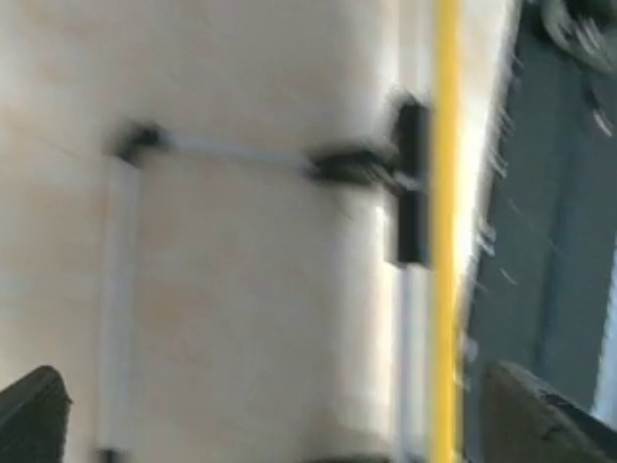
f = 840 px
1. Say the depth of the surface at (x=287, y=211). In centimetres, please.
Looks like 40 cm.
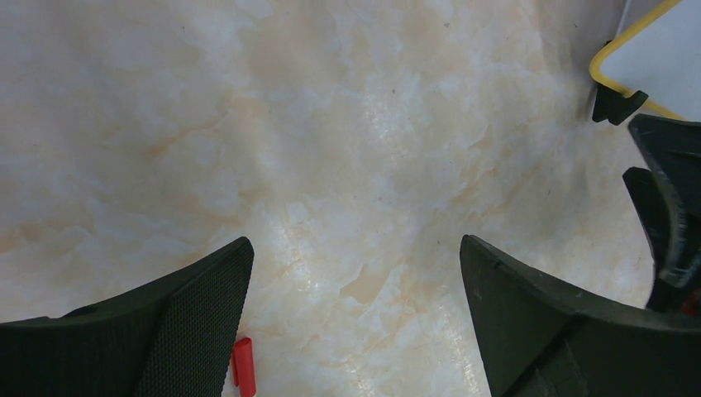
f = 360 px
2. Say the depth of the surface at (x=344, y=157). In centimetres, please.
Looks like 25 cm.
